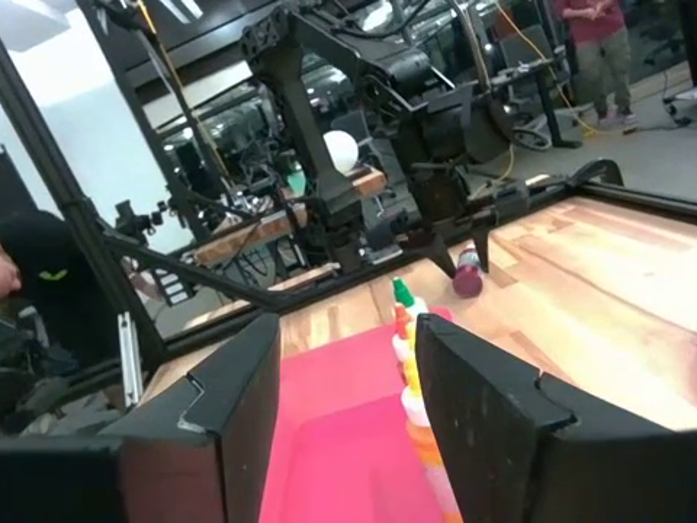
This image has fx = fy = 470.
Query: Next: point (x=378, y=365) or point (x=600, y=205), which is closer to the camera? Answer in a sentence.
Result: Of point (x=378, y=365) and point (x=600, y=205), the shallower in depth is point (x=378, y=365).
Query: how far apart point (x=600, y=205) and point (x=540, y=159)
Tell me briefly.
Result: Straight-line distance, point (x=600, y=205) to point (x=540, y=159): 416.7 cm.
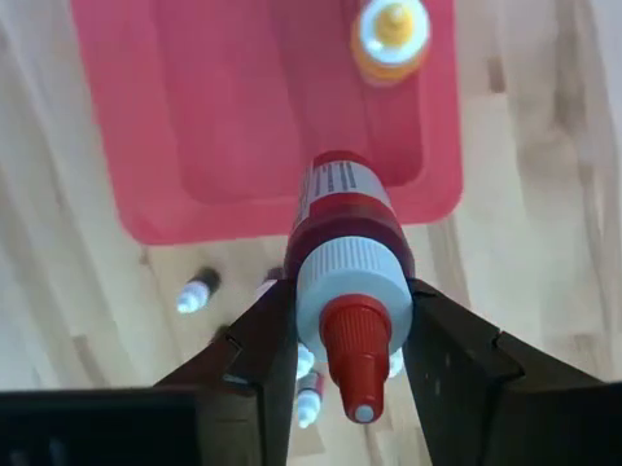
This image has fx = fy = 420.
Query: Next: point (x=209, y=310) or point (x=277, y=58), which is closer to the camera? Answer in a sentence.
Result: Of point (x=209, y=310) and point (x=277, y=58), the shallower in depth is point (x=277, y=58).
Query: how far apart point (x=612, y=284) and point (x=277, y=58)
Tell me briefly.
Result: Straight-line distance, point (x=612, y=284) to point (x=277, y=58): 26.4 cm.
